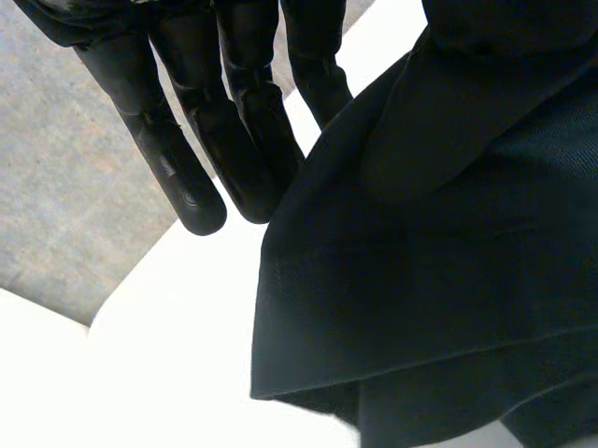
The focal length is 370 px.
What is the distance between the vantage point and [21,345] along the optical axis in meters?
0.518

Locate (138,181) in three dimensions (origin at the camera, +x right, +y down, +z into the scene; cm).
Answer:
(-27.4, -7.8, 62.1)

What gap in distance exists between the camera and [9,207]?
1.832 ft

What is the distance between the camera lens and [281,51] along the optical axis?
2.109 feet

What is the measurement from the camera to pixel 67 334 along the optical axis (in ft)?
1.969

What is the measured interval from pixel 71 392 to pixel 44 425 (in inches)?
2.67

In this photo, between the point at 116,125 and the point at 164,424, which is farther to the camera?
the point at 116,125

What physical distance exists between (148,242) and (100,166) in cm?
15.3

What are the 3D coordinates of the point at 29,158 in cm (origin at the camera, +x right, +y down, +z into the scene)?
(-40.6, -10.4, 54.6)

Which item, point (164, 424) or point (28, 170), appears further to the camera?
point (28, 170)

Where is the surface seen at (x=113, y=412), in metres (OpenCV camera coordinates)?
(-0.226, 0.225, 0.442)

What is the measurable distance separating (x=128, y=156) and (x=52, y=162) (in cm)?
10.8

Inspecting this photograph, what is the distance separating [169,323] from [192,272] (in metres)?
0.077

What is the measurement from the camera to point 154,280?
57.8 cm

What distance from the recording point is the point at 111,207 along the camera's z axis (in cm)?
61.7

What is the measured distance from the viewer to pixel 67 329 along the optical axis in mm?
611

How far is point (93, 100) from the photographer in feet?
1.813

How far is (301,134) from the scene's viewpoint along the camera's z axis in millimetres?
573

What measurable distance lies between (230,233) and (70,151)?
0.289 m

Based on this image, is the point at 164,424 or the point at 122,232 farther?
the point at 122,232

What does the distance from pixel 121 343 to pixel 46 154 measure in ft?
1.010
